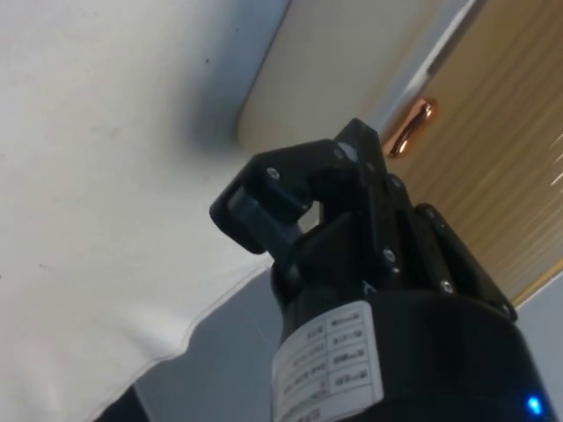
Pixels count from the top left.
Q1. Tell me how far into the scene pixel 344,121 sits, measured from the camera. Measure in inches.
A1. Pixel 344,121 appears at a camera distance of 14.2 inches.

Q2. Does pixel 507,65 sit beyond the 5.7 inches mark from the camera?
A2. yes

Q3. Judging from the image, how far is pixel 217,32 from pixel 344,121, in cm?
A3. Measured in 3D, the distance from pixel 217,32 to pixel 344,121 is 11.2 centimetres.

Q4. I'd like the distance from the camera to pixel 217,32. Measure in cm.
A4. From the lens, pixel 217,32 is about 38.2 centimetres away.

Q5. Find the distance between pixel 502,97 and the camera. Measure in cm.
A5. From the viewpoint of this photo, pixel 502,97 is 29.8 centimetres away.

